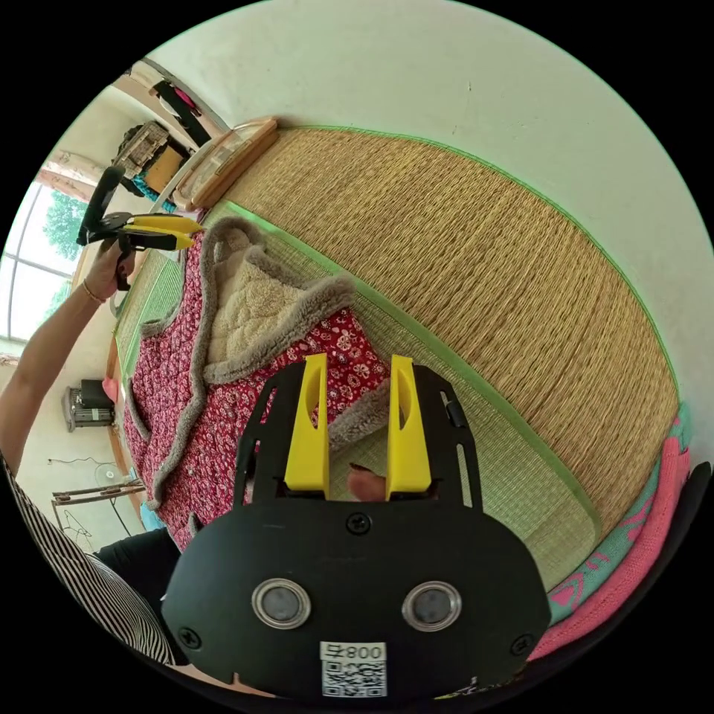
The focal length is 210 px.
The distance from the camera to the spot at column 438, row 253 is 22.0 centimeters.
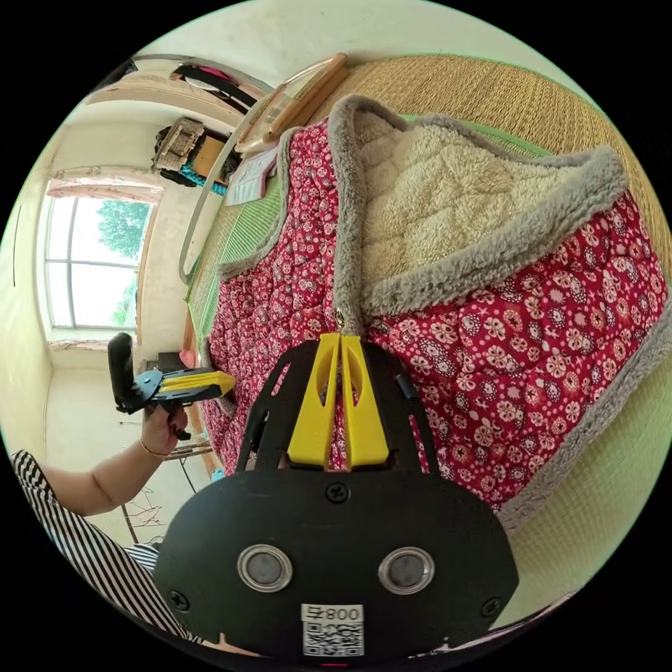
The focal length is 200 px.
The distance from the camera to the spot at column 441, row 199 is 11.9 centimeters.
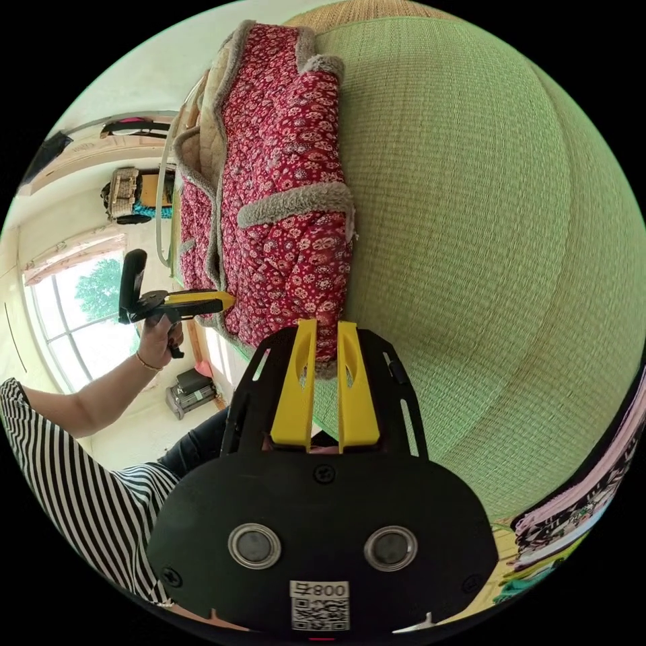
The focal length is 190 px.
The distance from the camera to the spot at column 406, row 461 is 4.7 centimeters.
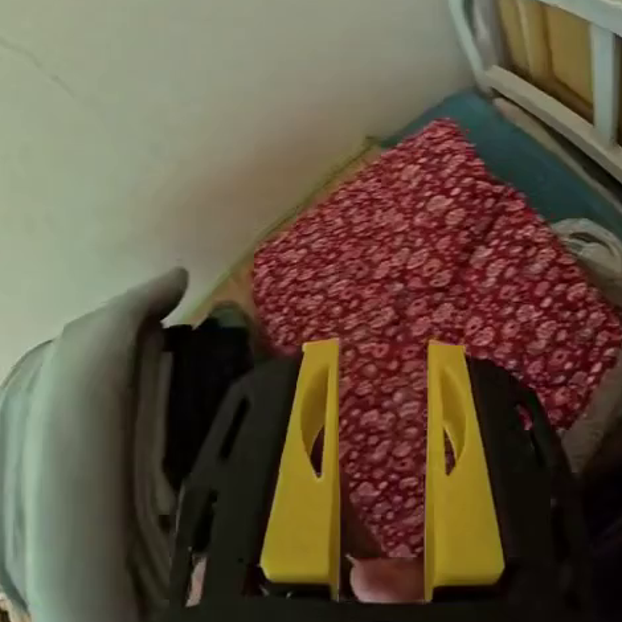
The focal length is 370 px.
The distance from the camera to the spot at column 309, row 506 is 6.7 centimeters.
